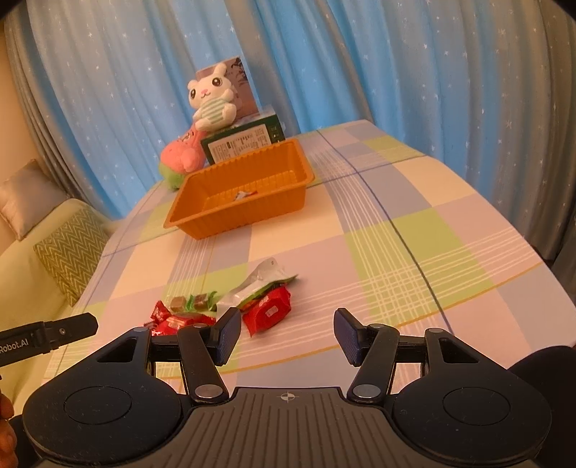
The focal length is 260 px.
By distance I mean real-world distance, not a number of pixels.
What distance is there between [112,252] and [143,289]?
0.252 meters

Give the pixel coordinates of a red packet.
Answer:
(268, 313)

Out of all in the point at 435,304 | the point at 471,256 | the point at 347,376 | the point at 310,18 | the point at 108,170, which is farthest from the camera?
the point at 108,170

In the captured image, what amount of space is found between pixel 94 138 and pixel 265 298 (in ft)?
4.701

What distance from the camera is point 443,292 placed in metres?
0.257

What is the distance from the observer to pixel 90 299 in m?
0.450

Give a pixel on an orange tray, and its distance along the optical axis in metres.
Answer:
[202,225], 0.457 metres

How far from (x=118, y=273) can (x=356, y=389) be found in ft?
1.889

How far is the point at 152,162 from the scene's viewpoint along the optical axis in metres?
1.129

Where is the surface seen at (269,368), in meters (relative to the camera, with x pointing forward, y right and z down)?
(0.254, -0.018, 0.121)

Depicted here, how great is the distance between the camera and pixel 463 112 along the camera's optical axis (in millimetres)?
739

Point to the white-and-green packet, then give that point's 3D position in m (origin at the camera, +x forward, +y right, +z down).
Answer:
(257, 284), at (0.325, -0.036, 0.044)

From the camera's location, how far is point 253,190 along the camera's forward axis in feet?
1.878

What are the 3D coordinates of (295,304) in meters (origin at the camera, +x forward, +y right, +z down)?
(0.312, 0.009, 0.065)

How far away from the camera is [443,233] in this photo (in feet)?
1.057

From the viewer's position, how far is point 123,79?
0.836 metres

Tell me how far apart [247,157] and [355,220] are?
301 millimetres

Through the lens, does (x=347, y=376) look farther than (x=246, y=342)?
No

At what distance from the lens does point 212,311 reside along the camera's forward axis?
337 millimetres

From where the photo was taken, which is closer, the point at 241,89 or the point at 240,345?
the point at 240,345
